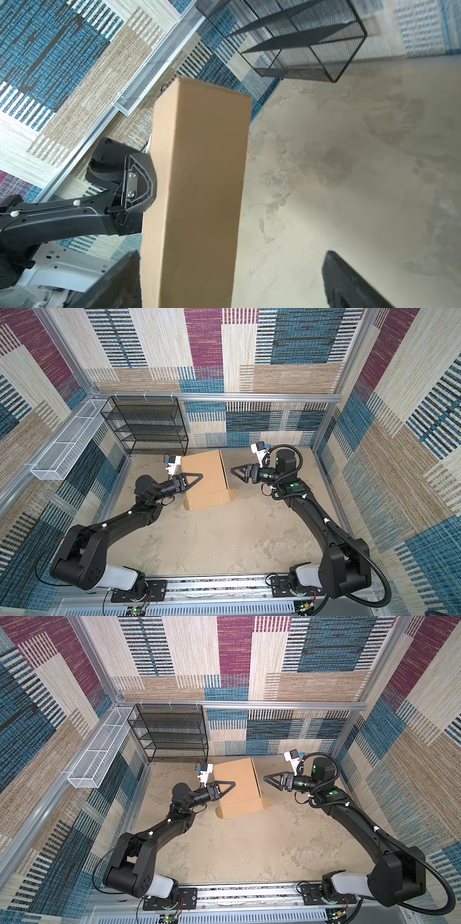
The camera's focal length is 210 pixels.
How should I move, left or right, to get my gripper in line with the box at 196,186?
Answer: left
Forward distance along the gripper's pointing direction, fingertips to the box at 196,186, in centimetres?
Answer: 4.2 centimetres
